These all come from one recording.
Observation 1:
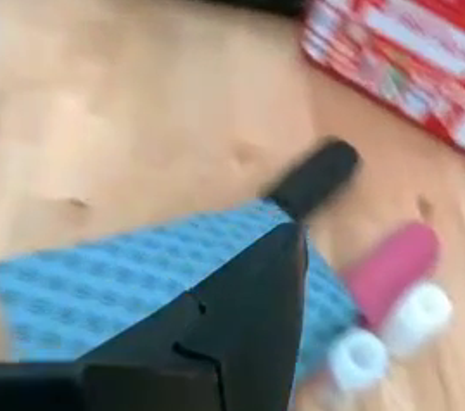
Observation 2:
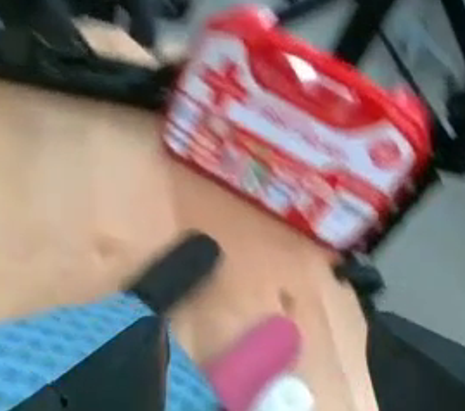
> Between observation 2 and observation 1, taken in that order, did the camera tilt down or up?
down
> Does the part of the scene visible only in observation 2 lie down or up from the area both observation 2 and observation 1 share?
up
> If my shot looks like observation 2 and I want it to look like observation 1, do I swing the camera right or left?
left
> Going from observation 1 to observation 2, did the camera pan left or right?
right
